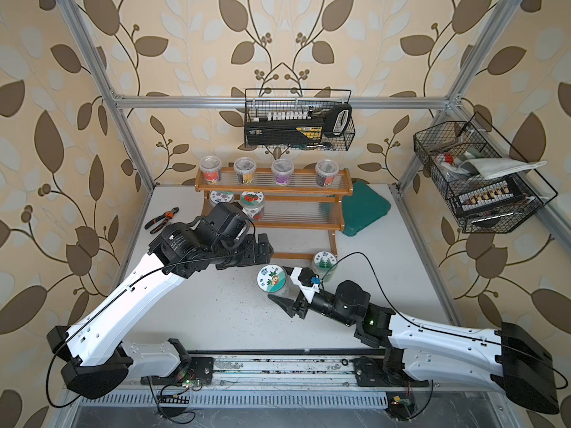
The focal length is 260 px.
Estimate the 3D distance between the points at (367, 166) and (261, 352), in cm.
87.5
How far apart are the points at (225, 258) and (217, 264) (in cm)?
2.1
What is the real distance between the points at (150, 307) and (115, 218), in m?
0.702
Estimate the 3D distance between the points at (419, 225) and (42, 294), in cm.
134.7
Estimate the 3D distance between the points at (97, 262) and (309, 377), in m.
0.760
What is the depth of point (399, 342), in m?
0.541
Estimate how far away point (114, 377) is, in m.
0.427
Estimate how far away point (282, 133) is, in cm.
85.0
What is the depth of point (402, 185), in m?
1.222
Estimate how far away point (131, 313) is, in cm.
39.6
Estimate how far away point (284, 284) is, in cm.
66.8
